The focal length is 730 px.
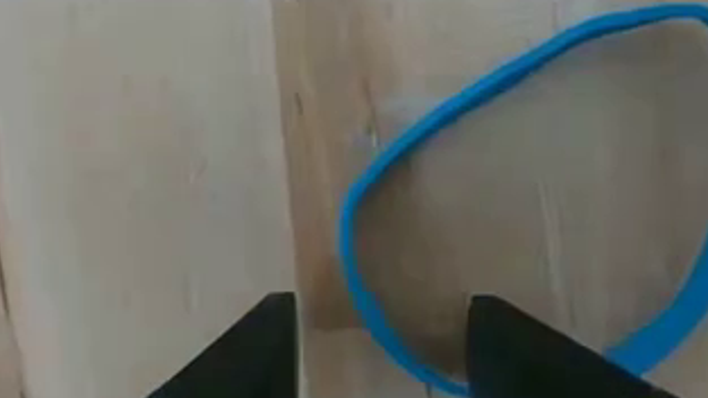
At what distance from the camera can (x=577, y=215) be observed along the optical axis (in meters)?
0.110

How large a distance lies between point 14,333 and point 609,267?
0.305 ft

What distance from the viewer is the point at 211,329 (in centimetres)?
11.4

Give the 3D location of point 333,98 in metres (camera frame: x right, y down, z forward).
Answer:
(-0.003, -0.015, 0.107)

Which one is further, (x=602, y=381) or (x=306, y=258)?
(x=306, y=258)

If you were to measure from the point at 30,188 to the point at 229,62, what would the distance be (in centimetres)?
3.7

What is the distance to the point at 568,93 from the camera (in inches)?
4.20

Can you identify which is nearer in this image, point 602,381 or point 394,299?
point 602,381

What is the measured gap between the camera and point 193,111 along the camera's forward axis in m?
0.108

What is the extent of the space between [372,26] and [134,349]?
62 millimetres

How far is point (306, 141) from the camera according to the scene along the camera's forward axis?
0.355 feet

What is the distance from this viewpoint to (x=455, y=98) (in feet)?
0.345

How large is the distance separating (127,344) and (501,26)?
0.075 metres

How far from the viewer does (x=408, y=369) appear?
0.369ft

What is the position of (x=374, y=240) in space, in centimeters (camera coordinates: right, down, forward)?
(0.3, 0.6, 11.1)

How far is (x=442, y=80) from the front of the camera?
0.349 feet

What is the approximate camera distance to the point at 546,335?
0.091m

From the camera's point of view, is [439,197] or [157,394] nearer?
[157,394]

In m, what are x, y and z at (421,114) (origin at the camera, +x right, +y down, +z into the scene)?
(0.010, -0.012, 0.107)

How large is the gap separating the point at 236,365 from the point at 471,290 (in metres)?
0.045

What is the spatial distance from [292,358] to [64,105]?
52mm
